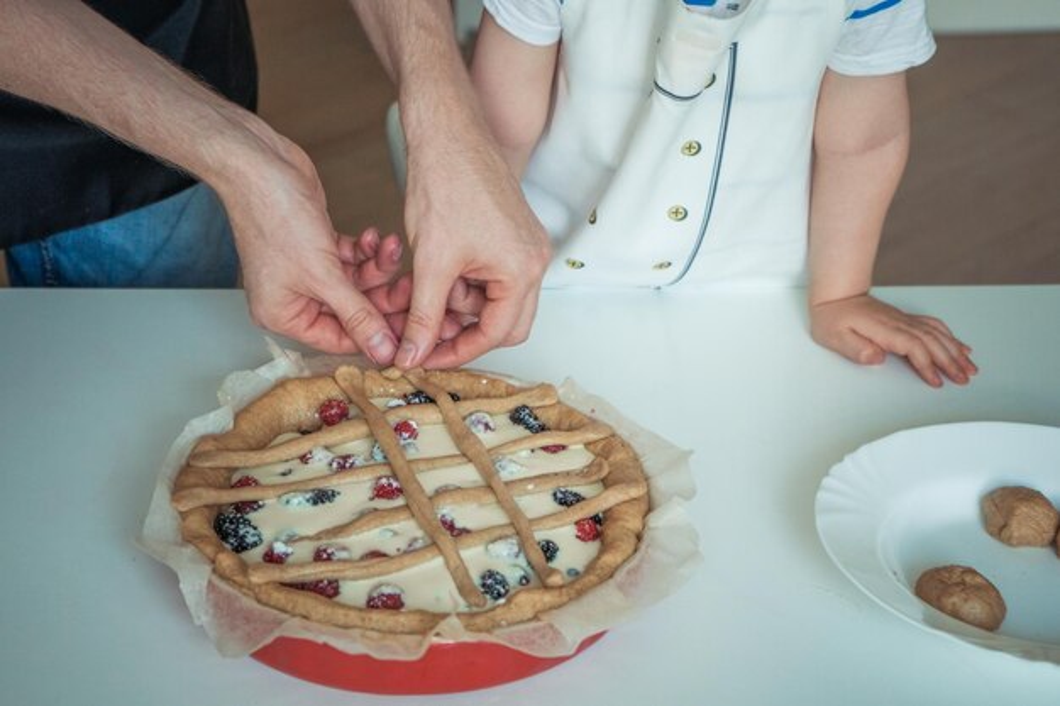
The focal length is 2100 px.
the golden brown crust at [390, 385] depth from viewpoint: 4.2 ft
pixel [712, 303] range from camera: 4.9 ft
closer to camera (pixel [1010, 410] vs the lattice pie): the lattice pie
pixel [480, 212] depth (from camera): 4.2 ft
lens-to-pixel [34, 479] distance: 4.1 ft
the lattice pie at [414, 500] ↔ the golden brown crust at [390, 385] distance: 0.4 ft
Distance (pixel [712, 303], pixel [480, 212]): 0.9 ft
